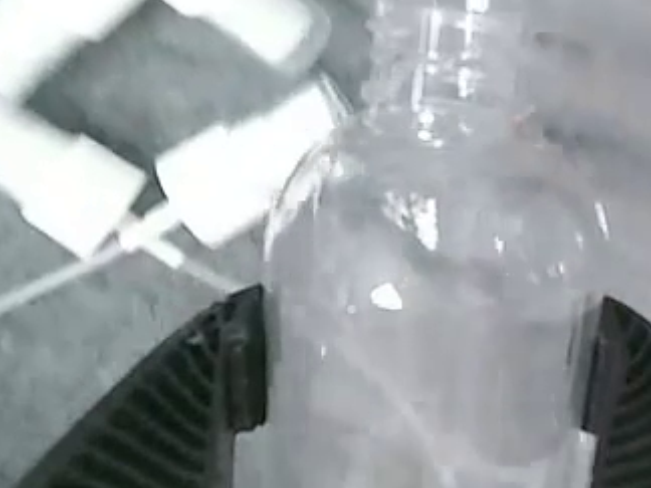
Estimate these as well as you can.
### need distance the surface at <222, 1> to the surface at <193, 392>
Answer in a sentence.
They're about 10.2 cm apart.

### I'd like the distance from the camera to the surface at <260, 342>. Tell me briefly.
Roughly 12.9 cm from the viewpoint.

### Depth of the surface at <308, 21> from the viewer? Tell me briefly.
Estimated at 19.8 cm.

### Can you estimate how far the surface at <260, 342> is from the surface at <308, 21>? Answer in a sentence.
It's about 9.4 cm.

